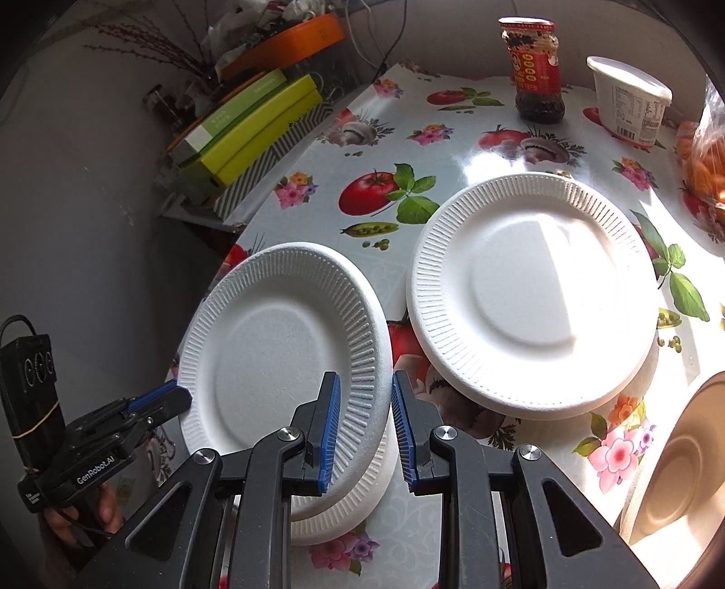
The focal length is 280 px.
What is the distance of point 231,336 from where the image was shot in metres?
0.189

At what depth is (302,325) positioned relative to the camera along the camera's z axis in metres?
0.164

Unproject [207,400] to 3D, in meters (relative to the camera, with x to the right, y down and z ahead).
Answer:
(-0.113, 0.067, 0.173)

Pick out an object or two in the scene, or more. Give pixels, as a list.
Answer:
- white lidded tub (630, 99)
- beige bowl (680, 466)
- chili sauce jar (537, 67)

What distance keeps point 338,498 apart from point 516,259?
0.588ft

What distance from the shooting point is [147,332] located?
2.800ft

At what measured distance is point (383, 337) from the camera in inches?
4.95

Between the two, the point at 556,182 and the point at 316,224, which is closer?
the point at 556,182

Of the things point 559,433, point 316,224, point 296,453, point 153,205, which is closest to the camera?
point 296,453

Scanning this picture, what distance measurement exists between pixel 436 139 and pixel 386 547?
381 millimetres

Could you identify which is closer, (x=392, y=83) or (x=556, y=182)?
(x=556, y=182)

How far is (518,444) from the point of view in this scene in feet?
0.400

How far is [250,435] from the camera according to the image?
152mm

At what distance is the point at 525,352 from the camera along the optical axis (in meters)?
0.143

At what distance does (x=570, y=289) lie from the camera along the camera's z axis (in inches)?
5.72

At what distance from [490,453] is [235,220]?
0.430 meters

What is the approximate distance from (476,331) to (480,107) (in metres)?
0.330

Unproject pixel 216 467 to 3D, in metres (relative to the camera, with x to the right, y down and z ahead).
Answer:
(-0.041, 0.045, 0.061)
